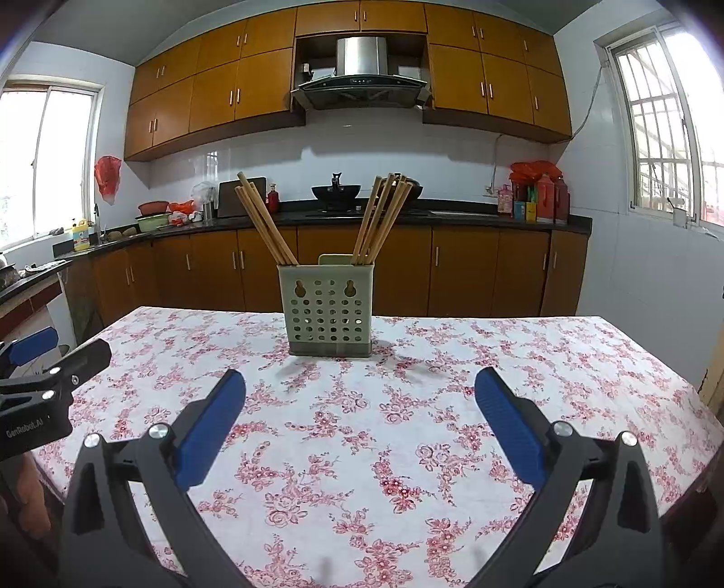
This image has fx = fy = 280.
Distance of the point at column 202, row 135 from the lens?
159.6 cm
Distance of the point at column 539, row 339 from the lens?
44.5 cm
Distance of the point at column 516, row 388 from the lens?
31.8 cm
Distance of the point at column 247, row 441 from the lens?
24.5 cm
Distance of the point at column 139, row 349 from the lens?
39.0 cm
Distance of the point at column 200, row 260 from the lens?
157.8 cm
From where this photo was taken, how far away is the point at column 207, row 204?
192.7 cm
